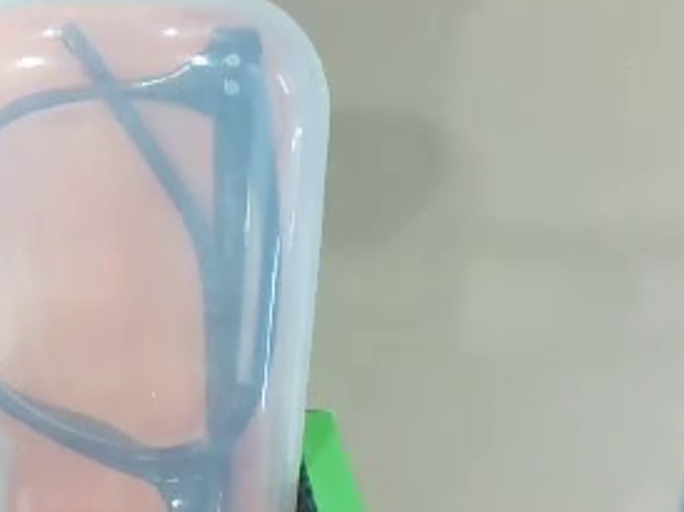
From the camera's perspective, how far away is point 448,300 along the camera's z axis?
0.972ft

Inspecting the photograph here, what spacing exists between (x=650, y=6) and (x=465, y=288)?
11.2 centimetres

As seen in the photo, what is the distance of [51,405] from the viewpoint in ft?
0.399

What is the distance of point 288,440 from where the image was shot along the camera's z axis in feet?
0.433

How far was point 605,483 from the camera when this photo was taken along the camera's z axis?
33.7cm

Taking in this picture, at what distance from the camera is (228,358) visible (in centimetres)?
12.6

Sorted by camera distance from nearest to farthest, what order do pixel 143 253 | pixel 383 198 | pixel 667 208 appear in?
pixel 143 253, pixel 383 198, pixel 667 208

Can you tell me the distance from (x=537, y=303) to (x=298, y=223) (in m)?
0.194

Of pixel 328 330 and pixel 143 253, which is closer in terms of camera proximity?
pixel 143 253

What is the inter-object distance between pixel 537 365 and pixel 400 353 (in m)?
0.052

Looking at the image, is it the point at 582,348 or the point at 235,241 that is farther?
the point at 582,348

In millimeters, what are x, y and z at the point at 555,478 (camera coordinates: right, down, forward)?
(82, 83, 330)

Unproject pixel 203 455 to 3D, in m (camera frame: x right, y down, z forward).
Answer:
(-0.020, 0.029, 0.128)

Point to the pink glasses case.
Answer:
(111, 365)

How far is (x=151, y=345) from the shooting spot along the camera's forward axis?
123 millimetres

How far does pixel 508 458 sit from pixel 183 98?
240 mm

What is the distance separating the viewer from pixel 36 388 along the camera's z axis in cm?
12.1

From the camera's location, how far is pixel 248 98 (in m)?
0.119
